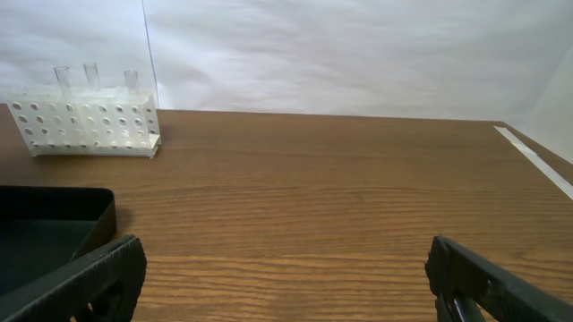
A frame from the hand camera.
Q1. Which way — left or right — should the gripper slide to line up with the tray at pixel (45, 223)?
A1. left

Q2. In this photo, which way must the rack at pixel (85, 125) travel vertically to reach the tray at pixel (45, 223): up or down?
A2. down

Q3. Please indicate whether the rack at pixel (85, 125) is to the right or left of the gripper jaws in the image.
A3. left

